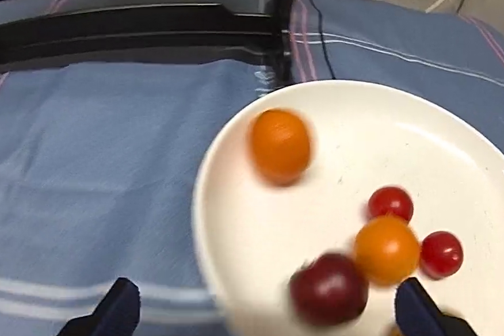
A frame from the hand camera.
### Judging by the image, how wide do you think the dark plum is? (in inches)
1.5 inches

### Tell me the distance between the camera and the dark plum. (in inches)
6.2 inches

